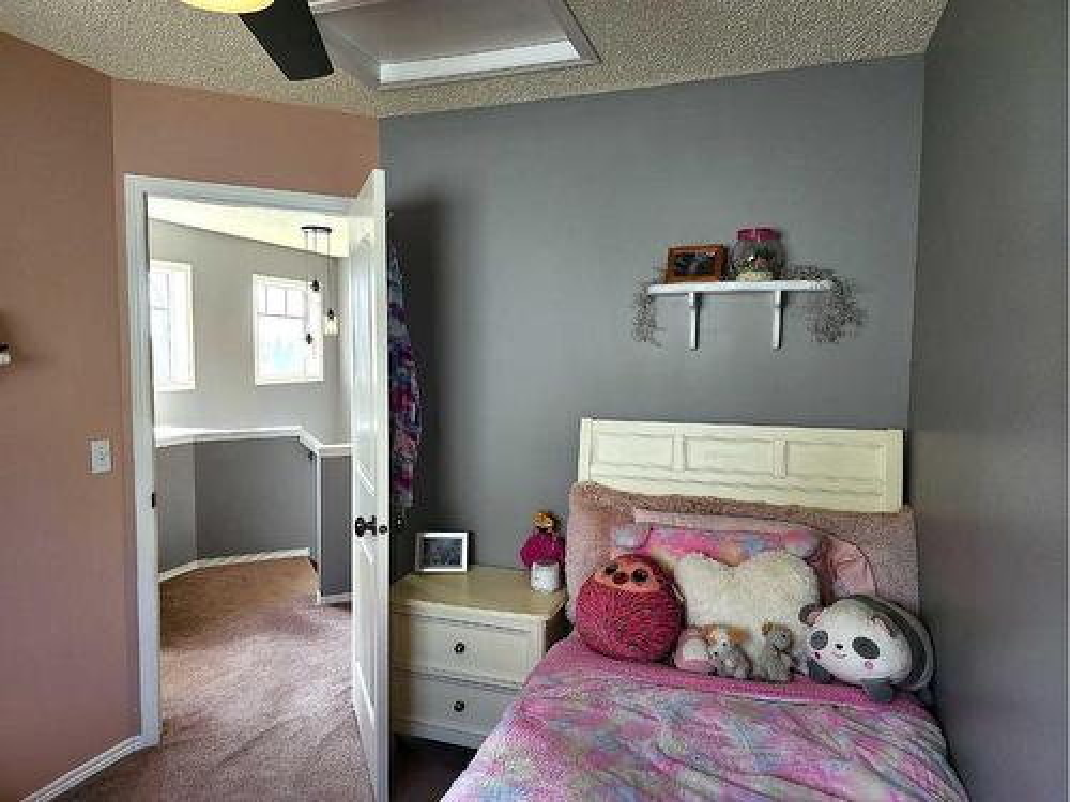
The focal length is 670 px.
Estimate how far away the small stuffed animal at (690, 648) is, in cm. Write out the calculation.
Opposite edges: (692, 627), (692, 672)
True size: about 12.3 cm
Apparent size = 672 - 627 = 45 px
Distance = focal length * true size / apparent size = 670 * 12.3 / 45 = 183.1 cm
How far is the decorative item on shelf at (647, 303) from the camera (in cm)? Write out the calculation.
Opposite edges: (657, 267), (655, 346)
True size: about 28.6 cm
Apparent size = sqrt((657 - 655)^2 + (346 - 267)^2) = 79 px
Distance = focal length * true size / apparent size = 670 * 28.6 / 79 = 242.6 cm
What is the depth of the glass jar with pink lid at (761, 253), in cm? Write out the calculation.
Opposite edges: (758, 226), (758, 281)
True size: about 18.3 cm
Apparent size = 281 - 226 = 55 px
Distance = focal length * true size / apparent size = 670 * 18.3 / 55 = 222.9 cm
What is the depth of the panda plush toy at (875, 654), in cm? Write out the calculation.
Opposite edges: (805, 648), (933, 648)
True size: about 32.3 cm
Apparent size = 933 - 805 = 128 px
Distance = focal length * true size / apparent size = 670 * 32.3 / 128 = 169.1 cm
